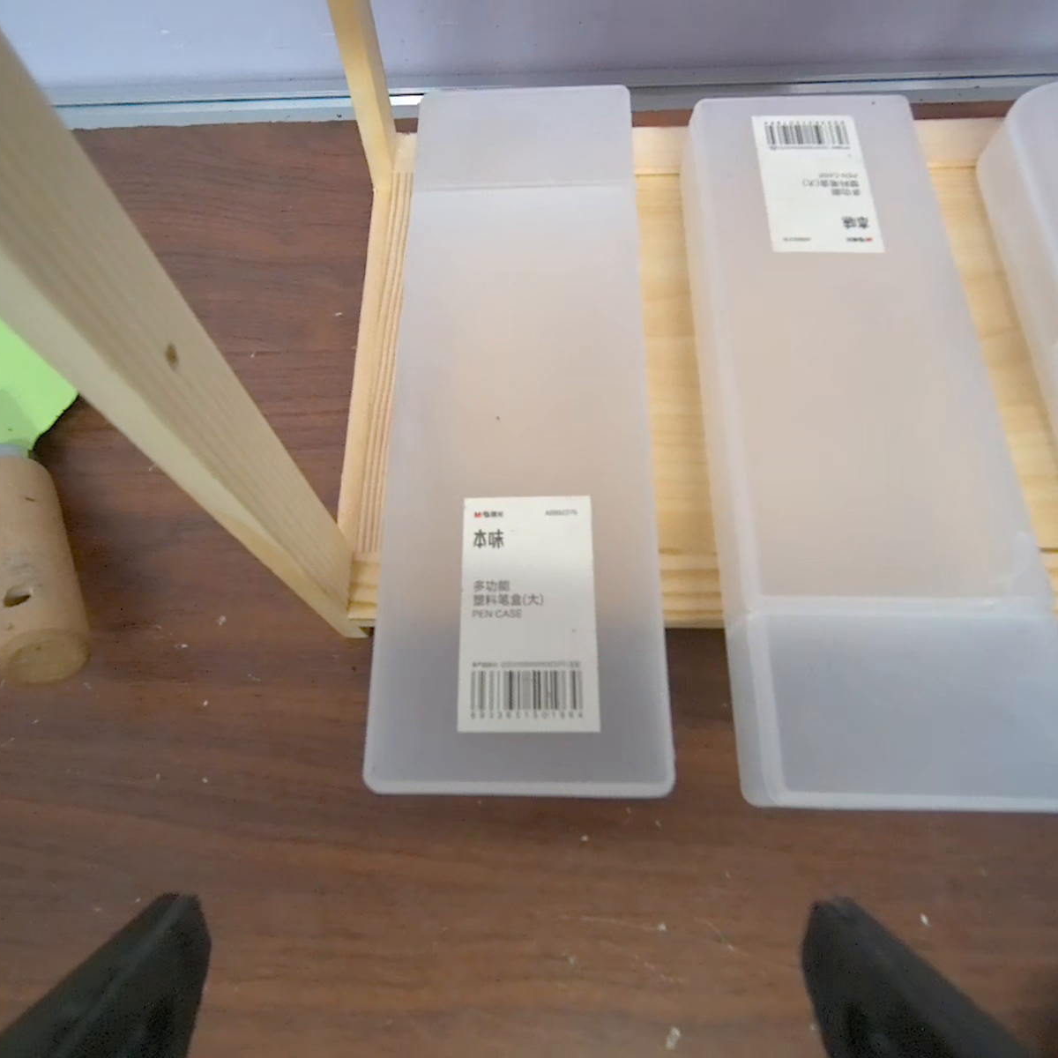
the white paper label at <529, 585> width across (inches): 1.3
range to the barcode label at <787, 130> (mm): 192
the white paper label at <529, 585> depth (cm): 14.4
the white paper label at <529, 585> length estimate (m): 0.054
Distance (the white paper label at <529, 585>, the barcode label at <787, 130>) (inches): 6.6
